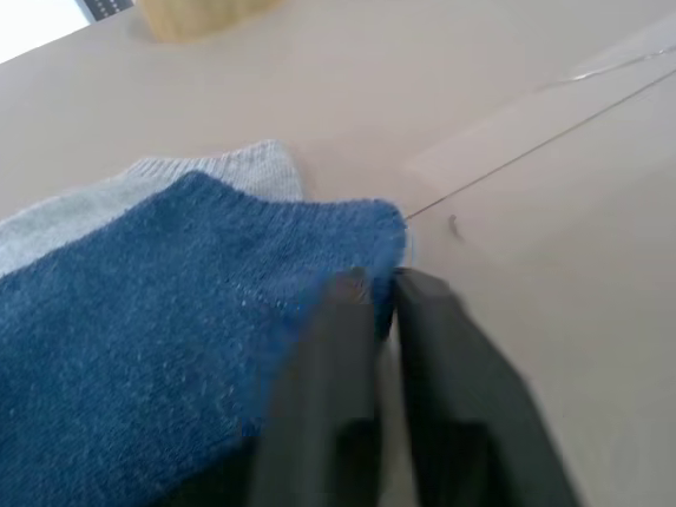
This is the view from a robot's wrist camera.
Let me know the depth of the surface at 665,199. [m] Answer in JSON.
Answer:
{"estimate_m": 0.124}
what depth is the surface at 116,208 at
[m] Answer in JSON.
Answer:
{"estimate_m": 0.177}
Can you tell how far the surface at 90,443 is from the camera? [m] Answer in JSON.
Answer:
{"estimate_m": 0.093}
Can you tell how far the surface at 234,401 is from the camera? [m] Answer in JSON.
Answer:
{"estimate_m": 0.094}
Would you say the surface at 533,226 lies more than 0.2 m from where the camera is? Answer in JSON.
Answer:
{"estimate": false}
